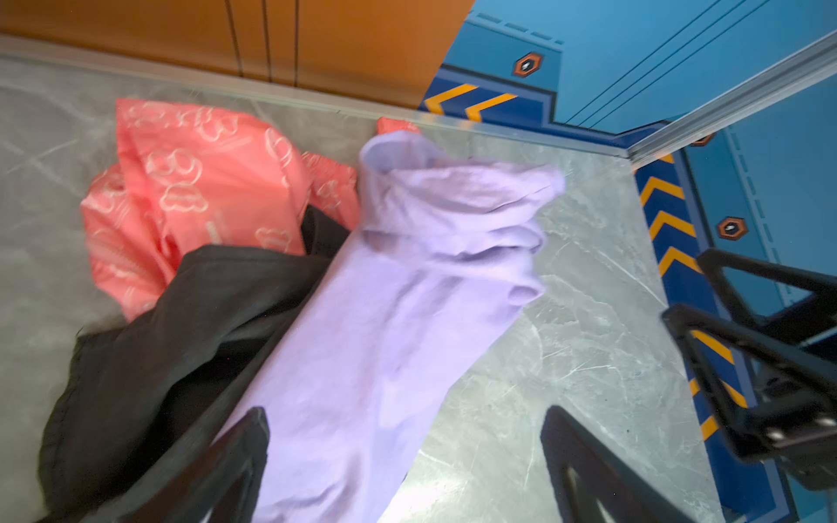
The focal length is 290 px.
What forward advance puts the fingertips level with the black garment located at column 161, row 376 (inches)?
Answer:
2.7
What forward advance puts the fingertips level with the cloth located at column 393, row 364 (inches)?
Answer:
3.5
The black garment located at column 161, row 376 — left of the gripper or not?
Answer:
yep
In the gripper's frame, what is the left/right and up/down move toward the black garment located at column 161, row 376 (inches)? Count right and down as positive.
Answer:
[-5.9, 2.1]
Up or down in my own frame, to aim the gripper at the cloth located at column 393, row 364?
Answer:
down
